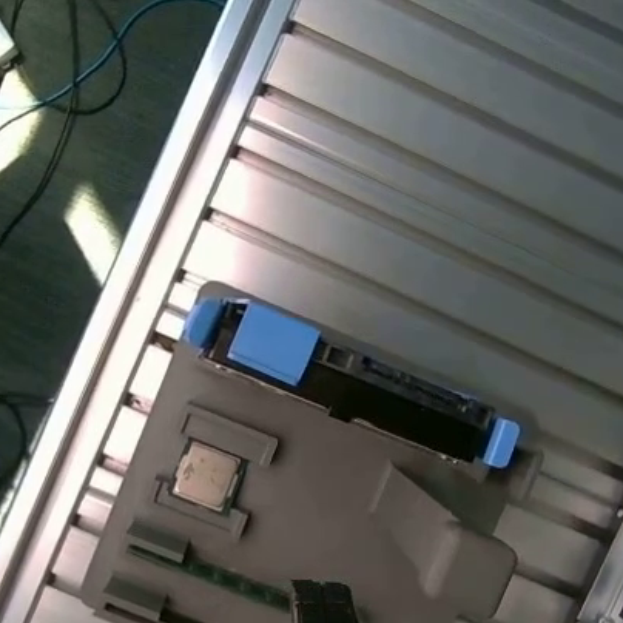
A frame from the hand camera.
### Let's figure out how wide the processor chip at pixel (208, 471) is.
About 3.4 cm

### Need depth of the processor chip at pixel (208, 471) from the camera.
About 35.1 cm

